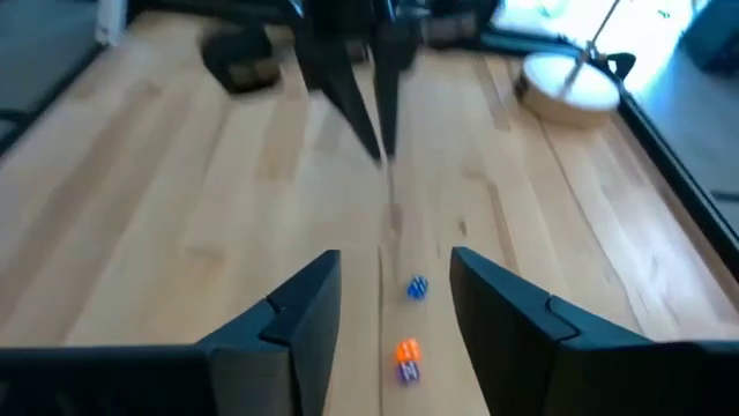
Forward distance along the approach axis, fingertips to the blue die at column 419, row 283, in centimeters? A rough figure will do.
17cm
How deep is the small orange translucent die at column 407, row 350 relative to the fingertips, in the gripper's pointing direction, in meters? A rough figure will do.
0.13m
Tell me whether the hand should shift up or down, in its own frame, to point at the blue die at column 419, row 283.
down
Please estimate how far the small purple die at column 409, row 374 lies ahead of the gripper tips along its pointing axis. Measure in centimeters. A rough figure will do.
12cm
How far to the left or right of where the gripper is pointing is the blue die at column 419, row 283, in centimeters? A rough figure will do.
3cm to the right
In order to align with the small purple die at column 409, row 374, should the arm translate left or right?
right
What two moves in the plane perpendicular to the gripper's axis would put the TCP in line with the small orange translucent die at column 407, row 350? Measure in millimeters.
19mm to the right and 145mm down
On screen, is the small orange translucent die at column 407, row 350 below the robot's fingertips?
yes
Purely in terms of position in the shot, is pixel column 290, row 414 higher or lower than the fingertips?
lower
